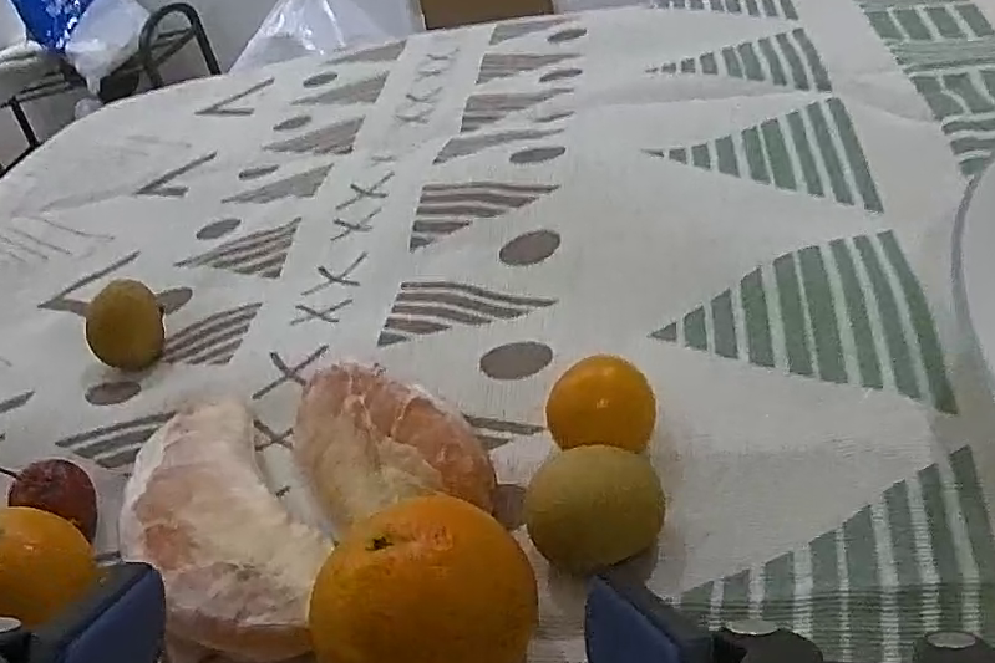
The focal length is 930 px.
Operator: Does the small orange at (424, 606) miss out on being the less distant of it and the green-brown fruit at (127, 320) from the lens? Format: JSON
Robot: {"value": "no"}
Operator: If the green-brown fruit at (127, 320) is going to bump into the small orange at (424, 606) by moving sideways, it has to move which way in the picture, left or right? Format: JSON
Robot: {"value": "right"}
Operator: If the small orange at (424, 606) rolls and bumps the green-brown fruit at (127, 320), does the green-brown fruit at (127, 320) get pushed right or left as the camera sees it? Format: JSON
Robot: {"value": "left"}
